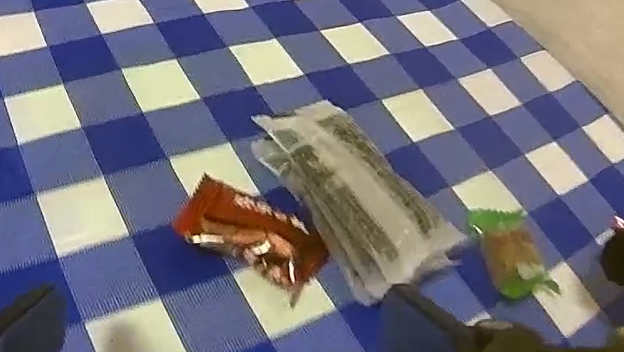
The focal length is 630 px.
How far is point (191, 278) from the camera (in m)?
0.213
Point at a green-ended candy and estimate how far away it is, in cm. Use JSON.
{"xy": [510, 256], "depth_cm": 22.4}
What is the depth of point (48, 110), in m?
0.256
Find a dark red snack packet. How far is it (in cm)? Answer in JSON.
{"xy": [251, 237], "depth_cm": 21.3}
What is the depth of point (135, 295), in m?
0.205
